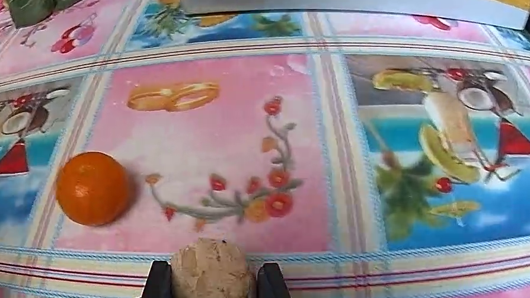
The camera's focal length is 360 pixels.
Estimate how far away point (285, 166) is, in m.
0.163
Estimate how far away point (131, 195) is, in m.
0.168
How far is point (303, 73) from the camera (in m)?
0.198
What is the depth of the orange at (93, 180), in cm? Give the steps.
Real span ≈ 3.3 cm
Edge pixels: (93, 151), (93, 226)
Apparent span = 226 - 151 = 75 px
Distance = focal length · real span / apparent span = 360 · 3.3 / 75 = 15.8 cm
